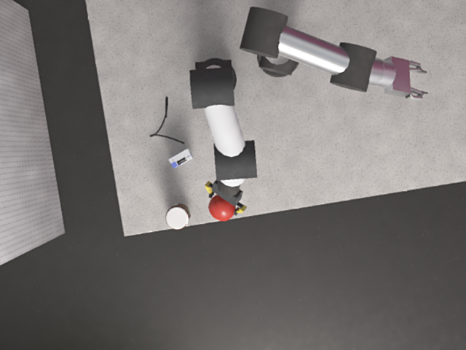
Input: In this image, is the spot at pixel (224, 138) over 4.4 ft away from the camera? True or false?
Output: True.
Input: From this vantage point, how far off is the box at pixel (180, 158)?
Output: Around 10.7 ft.
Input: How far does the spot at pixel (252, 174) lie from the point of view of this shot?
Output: Around 9.3 ft.
